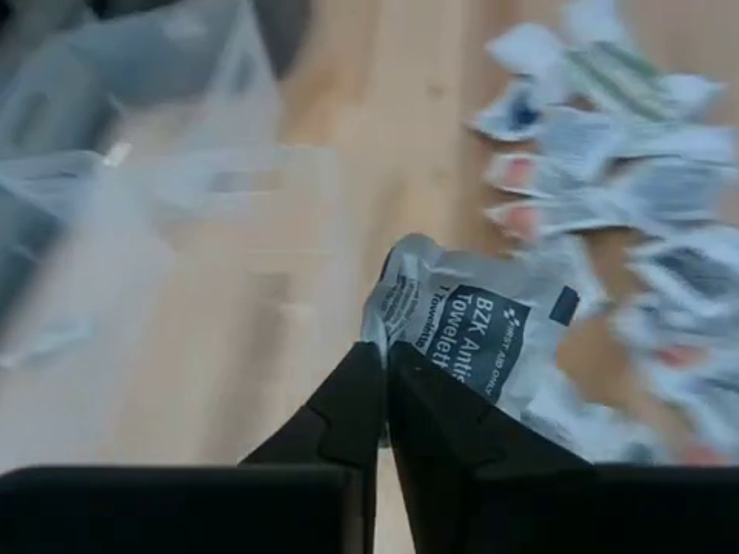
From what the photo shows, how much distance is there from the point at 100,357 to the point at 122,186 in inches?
4.37

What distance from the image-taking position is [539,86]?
1.061ft

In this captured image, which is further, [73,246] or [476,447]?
[73,246]

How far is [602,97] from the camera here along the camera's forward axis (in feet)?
0.995

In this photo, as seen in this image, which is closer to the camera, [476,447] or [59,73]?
[476,447]

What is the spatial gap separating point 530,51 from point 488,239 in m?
0.151

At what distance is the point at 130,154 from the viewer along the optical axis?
415 millimetres

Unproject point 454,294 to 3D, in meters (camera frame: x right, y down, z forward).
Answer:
(0.018, 0.004, 0.109)

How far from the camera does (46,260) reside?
1.218ft

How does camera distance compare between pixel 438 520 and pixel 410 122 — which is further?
pixel 410 122

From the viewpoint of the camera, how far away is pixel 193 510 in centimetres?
3.4

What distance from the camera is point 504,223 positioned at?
11.08 inches

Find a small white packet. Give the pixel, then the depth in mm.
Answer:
(482, 327), 111 mm

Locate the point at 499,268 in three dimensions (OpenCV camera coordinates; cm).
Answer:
(2.8, -0.2, 11.1)

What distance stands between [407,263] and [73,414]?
280 mm

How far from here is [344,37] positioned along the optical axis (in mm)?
420

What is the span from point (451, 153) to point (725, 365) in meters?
0.185

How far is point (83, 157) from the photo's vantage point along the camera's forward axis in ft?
0.954
